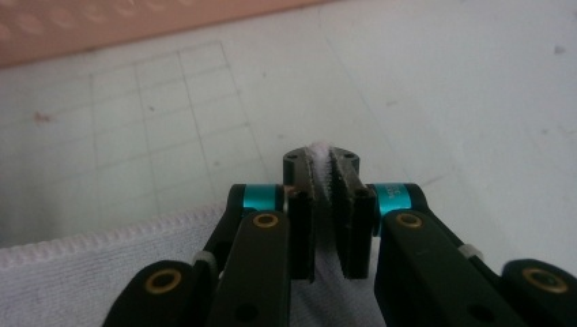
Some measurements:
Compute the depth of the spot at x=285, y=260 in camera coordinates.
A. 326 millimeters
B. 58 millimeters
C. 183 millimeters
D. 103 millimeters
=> B.
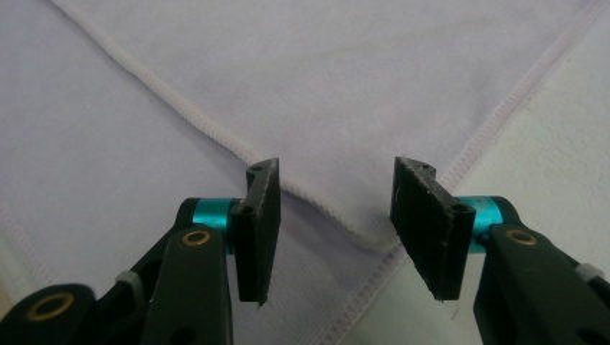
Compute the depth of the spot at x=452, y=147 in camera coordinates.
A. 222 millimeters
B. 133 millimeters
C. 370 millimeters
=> B.
